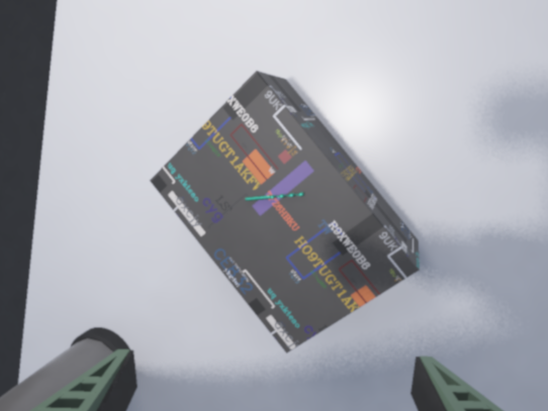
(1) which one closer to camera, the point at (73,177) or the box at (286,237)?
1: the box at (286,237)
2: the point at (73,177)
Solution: 1
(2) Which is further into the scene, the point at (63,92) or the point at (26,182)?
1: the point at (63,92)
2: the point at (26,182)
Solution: 2
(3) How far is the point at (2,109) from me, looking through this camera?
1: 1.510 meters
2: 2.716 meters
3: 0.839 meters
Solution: 1
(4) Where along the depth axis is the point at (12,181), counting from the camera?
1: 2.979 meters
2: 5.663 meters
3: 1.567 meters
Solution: 3
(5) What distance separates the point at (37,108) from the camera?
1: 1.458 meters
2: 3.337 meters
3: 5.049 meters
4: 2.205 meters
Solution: 1
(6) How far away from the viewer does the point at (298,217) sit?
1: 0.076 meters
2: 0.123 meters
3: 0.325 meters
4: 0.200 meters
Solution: 3
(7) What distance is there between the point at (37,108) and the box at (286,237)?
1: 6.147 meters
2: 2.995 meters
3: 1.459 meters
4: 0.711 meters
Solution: 3
